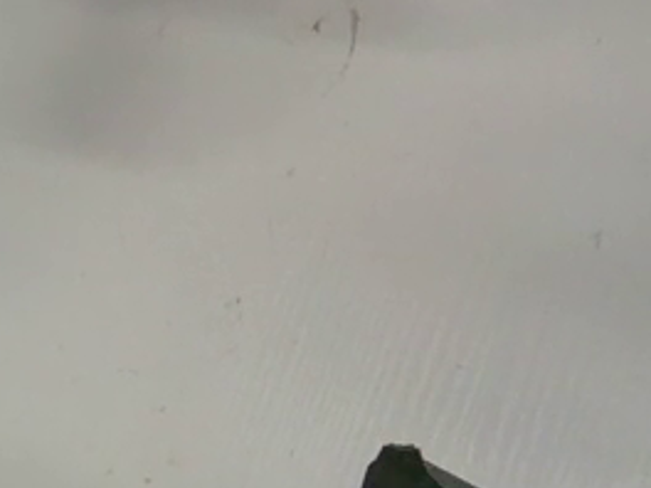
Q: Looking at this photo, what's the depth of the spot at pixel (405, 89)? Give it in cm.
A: Approximately 41.6cm.
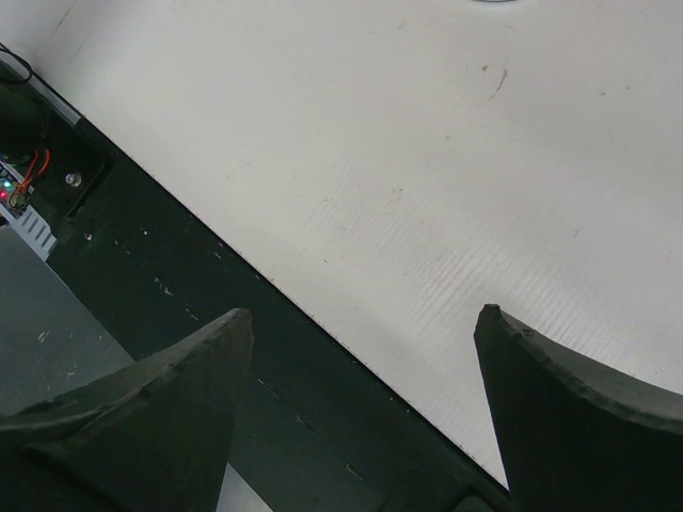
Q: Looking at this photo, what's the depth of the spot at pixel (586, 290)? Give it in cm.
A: Approximately 30.4cm.
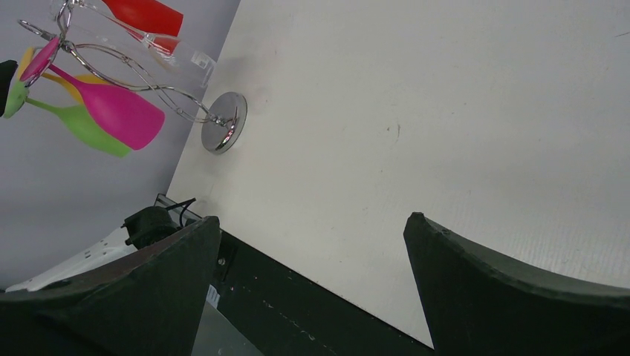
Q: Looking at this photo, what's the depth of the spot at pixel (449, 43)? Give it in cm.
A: Approximately 42.0cm.
